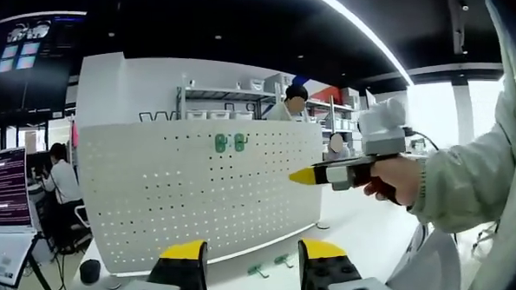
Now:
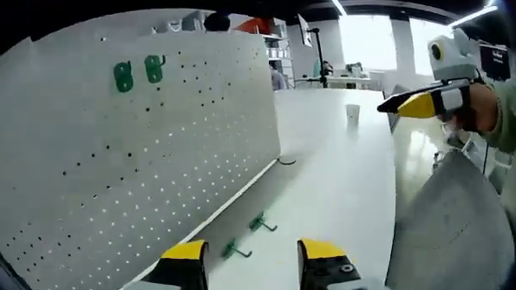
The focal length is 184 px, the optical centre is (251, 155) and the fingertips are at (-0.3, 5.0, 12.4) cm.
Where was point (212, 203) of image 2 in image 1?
[250, 241]
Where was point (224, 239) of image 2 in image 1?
[252, 265]
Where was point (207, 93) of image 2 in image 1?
[271, 165]
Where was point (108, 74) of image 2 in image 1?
[211, 139]
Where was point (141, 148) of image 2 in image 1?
[214, 189]
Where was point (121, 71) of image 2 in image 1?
[219, 139]
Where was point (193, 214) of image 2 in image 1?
[231, 244]
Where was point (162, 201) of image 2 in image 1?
[213, 227]
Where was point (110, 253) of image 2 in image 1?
[163, 244]
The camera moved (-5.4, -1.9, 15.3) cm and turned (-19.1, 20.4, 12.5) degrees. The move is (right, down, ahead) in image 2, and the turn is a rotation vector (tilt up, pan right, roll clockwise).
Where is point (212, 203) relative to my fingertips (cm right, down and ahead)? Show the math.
In image 1: (250, 241)
Lens distortion: too large to triangulate
Depth ≈ 37.0 cm
Right of the camera ≈ -8.0 cm
Down from the camera ≈ 10.0 cm
Offset = (right, down, depth) − fingertips = (-8.0, 10.0, 37.0) − (-0.3, 5.0, 12.4) = (-7.7, 5.0, 24.6) cm
Would the fingertips close on that exact spot? no
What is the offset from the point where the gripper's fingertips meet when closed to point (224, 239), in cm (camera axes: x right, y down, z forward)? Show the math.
In image 1: (252, 265)
Lens distortion: too large to triangulate
Depth ≈ 31.9 cm
Right of the camera ≈ -4.9 cm
Down from the camera ≈ 15.8 cm
Offset = (right, down, depth) − fingertips = (-4.9, 15.8, 31.9) − (-0.3, 5.0, 12.4) = (-4.6, 10.8, 19.5) cm
Would the fingertips close on that exact spot? no
